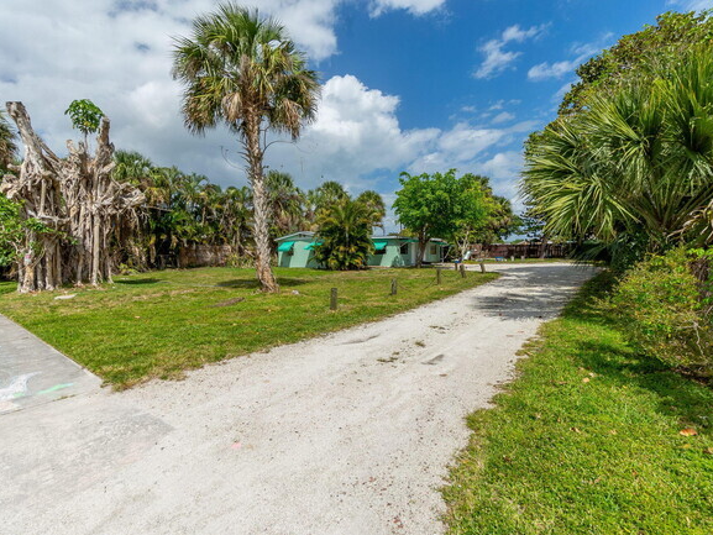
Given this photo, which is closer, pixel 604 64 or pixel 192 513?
pixel 192 513

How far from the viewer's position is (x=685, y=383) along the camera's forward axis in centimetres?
369

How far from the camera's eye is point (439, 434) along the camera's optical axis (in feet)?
9.29

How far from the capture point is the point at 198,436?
2775mm

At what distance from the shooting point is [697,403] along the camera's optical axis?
3.24 metres

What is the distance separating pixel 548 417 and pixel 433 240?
28553 mm

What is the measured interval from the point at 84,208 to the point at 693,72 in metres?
19.4

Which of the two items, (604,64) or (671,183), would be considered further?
(604,64)

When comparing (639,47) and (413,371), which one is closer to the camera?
(413,371)

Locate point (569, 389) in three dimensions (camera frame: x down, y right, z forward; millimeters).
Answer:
(1440, 2497, 3631)

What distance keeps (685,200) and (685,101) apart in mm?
2366

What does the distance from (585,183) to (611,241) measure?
13.1ft

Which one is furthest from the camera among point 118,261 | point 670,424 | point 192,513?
point 118,261

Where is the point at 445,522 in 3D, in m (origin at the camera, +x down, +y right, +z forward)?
(1.56, 0.54, 1.89)

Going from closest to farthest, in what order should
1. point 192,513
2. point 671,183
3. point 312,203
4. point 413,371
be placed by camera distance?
point 192,513 → point 413,371 → point 671,183 → point 312,203

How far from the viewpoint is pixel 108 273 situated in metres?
14.9

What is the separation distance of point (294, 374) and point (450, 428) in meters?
2.14

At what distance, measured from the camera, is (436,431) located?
2.87 metres

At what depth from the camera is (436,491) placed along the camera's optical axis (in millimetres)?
2150

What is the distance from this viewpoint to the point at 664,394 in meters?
3.45

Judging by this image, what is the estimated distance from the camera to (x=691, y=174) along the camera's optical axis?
4.95m

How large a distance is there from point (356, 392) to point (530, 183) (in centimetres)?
630

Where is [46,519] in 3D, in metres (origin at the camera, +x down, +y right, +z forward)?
(1.55, -1.91, 1.89)
